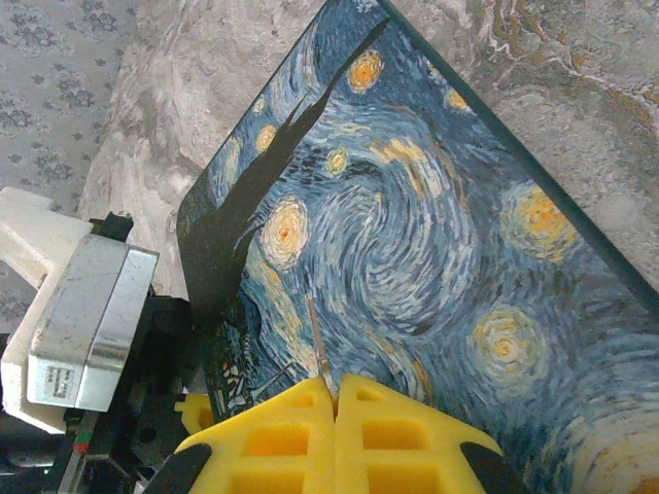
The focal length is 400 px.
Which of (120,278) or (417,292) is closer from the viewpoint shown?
(417,292)

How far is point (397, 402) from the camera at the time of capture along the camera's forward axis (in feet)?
0.253

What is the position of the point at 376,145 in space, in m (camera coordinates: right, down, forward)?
(0.012, -0.028, 0.110)

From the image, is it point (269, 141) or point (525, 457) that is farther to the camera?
point (269, 141)

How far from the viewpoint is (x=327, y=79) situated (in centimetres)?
12.9

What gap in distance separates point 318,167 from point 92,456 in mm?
123

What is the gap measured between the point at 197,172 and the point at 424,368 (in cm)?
30.0

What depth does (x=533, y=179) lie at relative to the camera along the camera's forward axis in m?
0.080

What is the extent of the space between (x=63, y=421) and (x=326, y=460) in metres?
0.135

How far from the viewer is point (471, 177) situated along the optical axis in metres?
0.090

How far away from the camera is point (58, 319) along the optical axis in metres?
0.107

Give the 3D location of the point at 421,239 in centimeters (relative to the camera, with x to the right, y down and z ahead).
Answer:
(2.2, -0.2, 9.6)

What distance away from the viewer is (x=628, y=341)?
66 millimetres

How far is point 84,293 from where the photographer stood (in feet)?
0.372

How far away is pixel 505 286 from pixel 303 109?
0.291 ft

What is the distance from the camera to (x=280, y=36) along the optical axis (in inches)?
11.50

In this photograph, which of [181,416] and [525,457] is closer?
[525,457]

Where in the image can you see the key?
(317, 340)
